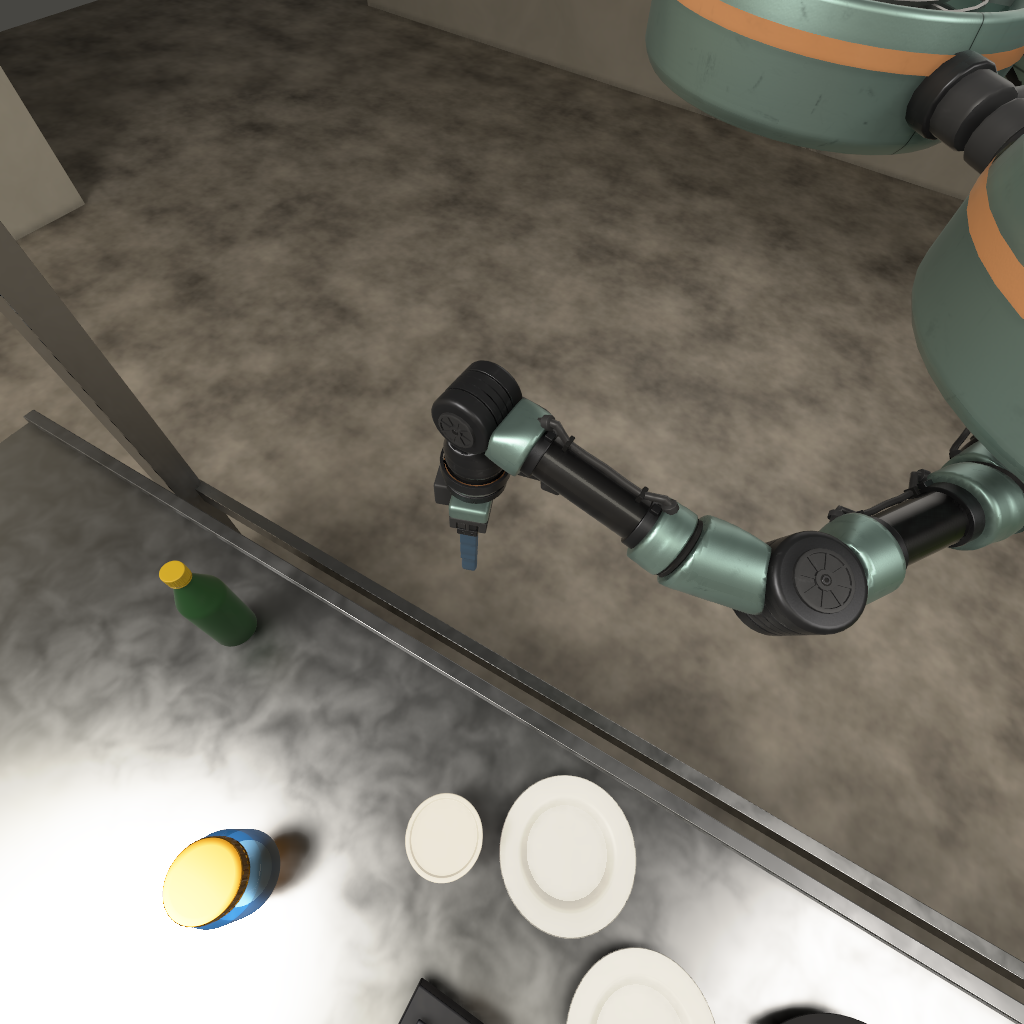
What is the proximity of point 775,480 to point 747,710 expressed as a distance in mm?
933

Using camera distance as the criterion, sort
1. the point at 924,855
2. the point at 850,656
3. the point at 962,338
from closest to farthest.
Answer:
1. the point at 962,338
2. the point at 924,855
3. the point at 850,656

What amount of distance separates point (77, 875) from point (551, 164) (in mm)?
3709

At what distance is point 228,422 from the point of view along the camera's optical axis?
208.3 cm

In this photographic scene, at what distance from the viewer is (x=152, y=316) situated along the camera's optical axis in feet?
7.70

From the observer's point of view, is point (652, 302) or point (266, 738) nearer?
point (266, 738)

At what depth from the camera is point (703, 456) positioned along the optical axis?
7.101ft

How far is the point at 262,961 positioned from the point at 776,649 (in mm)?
1646

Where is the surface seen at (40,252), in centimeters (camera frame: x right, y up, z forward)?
(-221.3, 121.8, 250.7)

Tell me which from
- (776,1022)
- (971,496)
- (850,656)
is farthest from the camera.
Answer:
(850,656)

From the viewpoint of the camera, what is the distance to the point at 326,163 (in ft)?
10.05

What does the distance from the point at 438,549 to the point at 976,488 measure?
1.57m

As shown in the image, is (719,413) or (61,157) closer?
(719,413)

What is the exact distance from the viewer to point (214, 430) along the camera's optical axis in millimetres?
2059

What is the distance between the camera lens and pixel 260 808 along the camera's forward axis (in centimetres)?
67.2

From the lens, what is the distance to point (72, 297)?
2.37 m

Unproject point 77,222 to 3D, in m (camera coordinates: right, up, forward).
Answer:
(-2.146, 1.430, 2.638)

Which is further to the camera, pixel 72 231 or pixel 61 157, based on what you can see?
pixel 61 157

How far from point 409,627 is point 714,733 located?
3.267 ft

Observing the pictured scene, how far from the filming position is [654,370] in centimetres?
239.6

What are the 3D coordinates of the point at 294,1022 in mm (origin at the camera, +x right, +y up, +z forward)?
(-234, -549, 574)

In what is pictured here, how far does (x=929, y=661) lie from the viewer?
1786 mm

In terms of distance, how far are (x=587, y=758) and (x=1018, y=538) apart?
7.584ft
